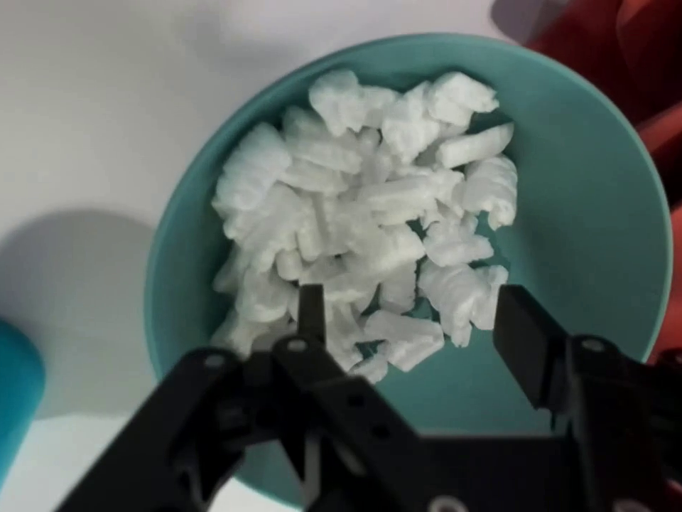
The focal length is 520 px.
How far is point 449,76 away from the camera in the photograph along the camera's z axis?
0.552ft

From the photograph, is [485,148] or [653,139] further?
[485,148]

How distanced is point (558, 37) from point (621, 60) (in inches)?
0.95

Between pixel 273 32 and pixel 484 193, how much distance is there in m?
0.096

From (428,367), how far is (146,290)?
5.53 inches

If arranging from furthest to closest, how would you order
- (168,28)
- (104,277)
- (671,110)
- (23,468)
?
(23,468)
(104,277)
(168,28)
(671,110)

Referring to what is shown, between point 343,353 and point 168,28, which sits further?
point 343,353

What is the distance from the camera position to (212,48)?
18.7 centimetres

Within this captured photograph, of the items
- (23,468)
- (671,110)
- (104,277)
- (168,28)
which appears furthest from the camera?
(23,468)

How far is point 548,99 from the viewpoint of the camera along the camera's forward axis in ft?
0.546

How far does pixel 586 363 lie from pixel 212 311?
130 mm

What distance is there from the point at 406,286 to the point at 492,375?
2.22 inches

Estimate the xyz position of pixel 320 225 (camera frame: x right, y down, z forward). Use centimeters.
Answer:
(-0.7, -1.1, 18.7)

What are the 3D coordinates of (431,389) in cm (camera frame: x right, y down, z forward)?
(4.1, 6.0, 23.7)

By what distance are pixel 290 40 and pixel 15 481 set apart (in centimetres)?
24.1

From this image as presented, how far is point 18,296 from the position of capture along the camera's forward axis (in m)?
0.211

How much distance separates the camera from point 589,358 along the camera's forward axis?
121 millimetres

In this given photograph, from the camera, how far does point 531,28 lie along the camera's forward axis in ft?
0.658

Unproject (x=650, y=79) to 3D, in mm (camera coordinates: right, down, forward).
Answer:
(113, -65, 197)

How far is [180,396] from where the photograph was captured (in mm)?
102

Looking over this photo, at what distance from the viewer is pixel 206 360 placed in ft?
0.369

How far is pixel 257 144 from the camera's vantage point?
6.15 inches

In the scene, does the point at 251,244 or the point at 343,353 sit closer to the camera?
the point at 251,244
